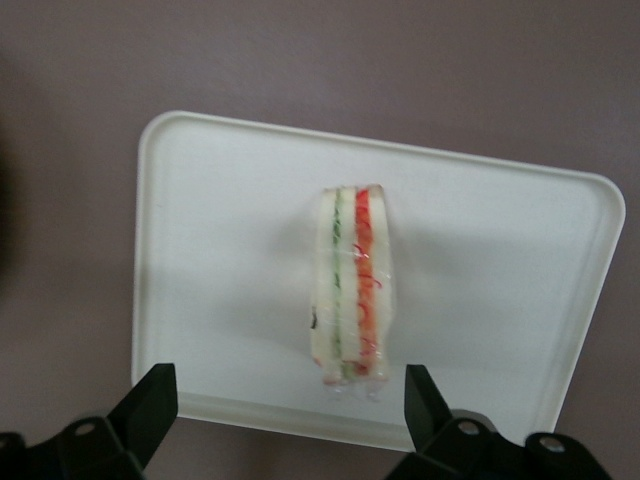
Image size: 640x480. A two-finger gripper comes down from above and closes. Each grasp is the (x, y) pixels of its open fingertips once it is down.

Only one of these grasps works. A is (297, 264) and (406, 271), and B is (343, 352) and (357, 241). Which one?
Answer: A

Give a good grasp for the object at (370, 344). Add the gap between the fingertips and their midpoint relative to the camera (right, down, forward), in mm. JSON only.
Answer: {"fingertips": [[300, 280], [402, 283]], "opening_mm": 75, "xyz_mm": [21, 27, 284]}

